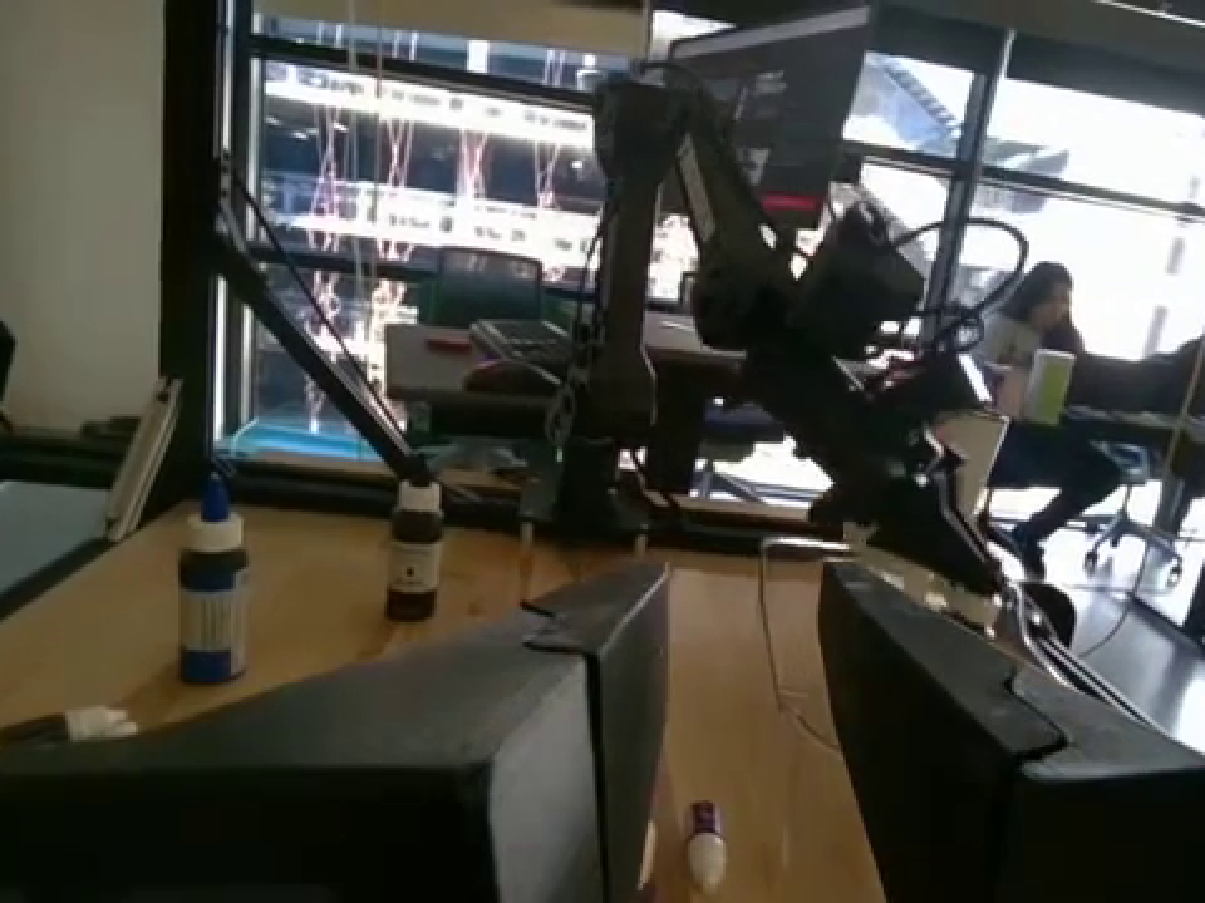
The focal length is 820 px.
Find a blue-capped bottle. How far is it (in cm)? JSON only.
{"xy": [214, 563], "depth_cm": 44.5}
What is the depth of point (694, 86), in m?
0.63
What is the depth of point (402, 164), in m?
3.36
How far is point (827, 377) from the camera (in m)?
0.50
